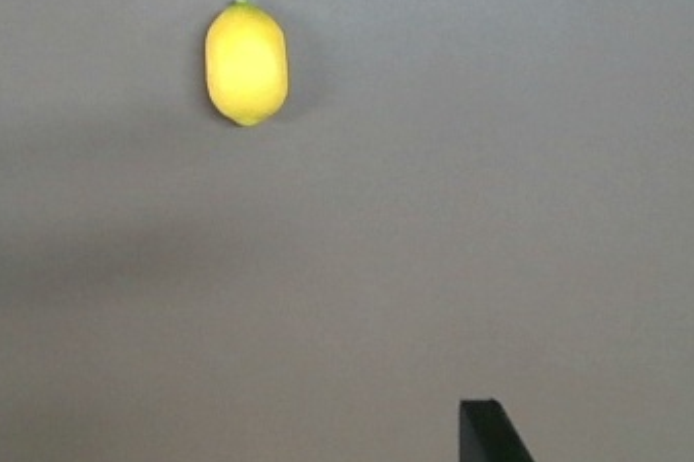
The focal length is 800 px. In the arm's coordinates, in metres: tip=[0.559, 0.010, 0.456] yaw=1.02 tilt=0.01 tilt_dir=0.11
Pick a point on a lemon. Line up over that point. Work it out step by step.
Lemon: at (245, 40)
Going straight down, the gripper lands at: (258, 129)
Error right in the image ≈ -0.007 m
Error up in the image ≈ 0.071 m
Image right, in the arm's axes = (cos(yaw), sin(yaw)) = (cos(1.02), sin(1.02)) = (0.523, 0.852)
Image up, in the arm's axes = (-sin(yaw), cos(yaw)) = (-0.852, 0.523)
Move = error right × image right + error up × image up = -0.007 × (0.523, 0.852) + 0.071 × (-0.852, 0.523) = (-0.064, 0.031) m
Goal = tip + move = (0.559, 0.010) + (-0.064, 0.031) = (0.495, 0.041) m
Length of the move = √((-0.064)² + 0.031²) = 0.071 m
Lined up already (within 0.02 m)? 0.071 ≥ 0.02, so no
